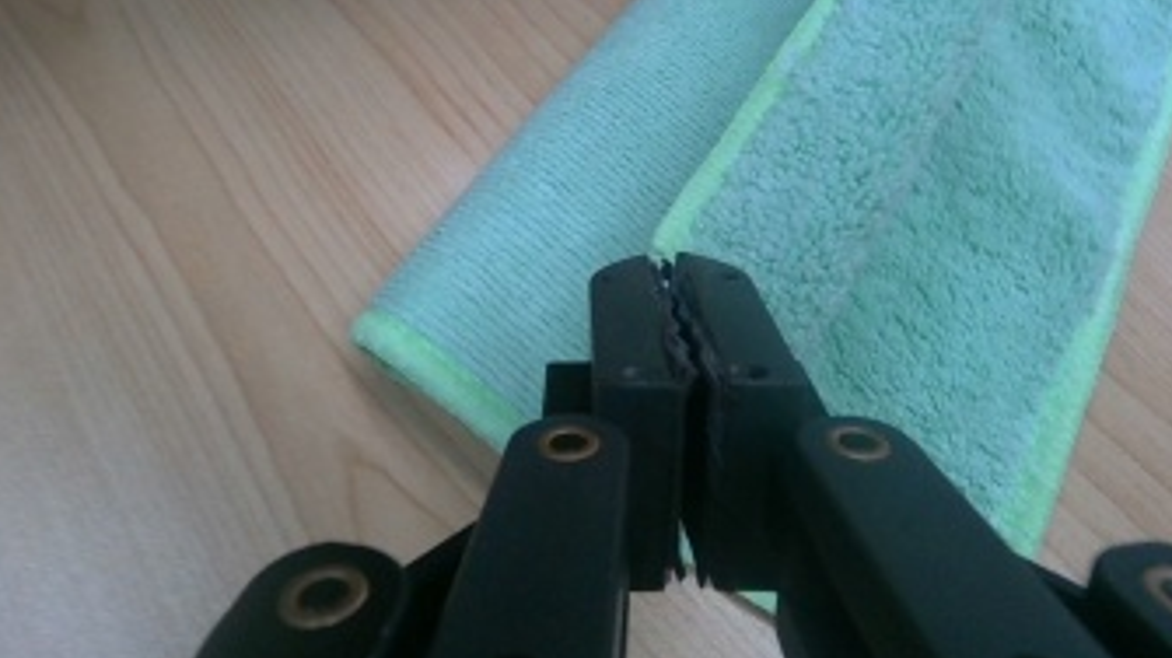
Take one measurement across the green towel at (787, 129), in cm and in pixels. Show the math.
Physical size ~ 13.1 cm
Endpoints: (586, 59), (1131, 250)
Size in the image = sqrt((1131 - 586)**2 + (250 - 59)**2) = 577 px
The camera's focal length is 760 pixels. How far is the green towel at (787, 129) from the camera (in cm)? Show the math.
Depth = focal length * physical size / size in the image = 760 * 13.1 / 577 = 17.3 cm
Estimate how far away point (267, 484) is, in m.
0.145
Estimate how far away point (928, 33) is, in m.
0.172
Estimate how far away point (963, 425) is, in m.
0.142
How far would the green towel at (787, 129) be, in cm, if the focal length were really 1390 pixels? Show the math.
Depth = focal length * physical size / size in the image = 1390 * 13.1 / 577 = 31.6 cm
